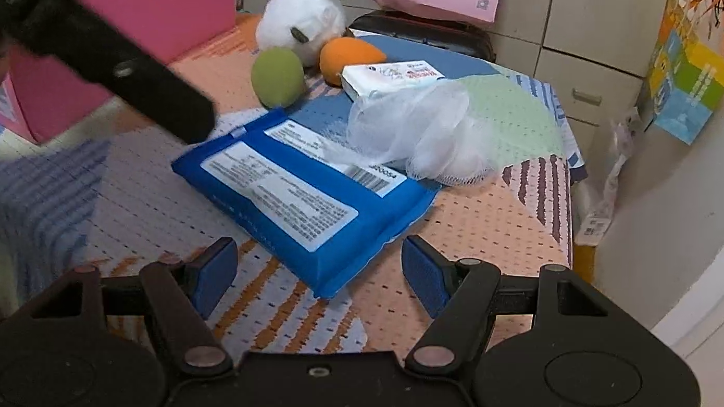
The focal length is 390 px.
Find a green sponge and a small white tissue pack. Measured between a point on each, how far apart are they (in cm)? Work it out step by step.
Green sponge: at (278, 78), depth ≈ 27.2 cm
Small white tissue pack: at (392, 78), depth ≈ 27.8 cm
Difference across the image ≈ 8.3 cm
Depth difference = 27.8 - 27.2 = 0.6 cm
Straight-line distance = √(difference across the image² + depth difference²) = √(8.3² + 0.6²) = 8.3 cm
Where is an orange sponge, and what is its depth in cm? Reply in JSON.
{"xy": [348, 57], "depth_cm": 29.5}
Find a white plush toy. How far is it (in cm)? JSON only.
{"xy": [304, 18], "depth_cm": 29.6}
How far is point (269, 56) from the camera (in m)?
0.28
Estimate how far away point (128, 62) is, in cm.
10.9
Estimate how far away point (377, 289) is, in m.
0.16
